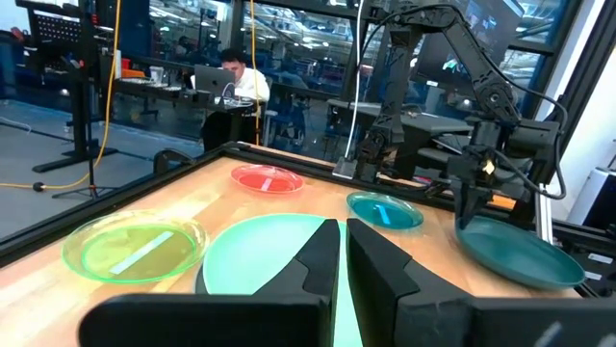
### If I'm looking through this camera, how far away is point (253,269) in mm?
346

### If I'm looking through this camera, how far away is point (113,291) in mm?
304

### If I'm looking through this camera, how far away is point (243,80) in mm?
2317

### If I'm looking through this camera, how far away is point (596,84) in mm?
589

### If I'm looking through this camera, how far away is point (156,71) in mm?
2275

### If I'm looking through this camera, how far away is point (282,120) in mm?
3434

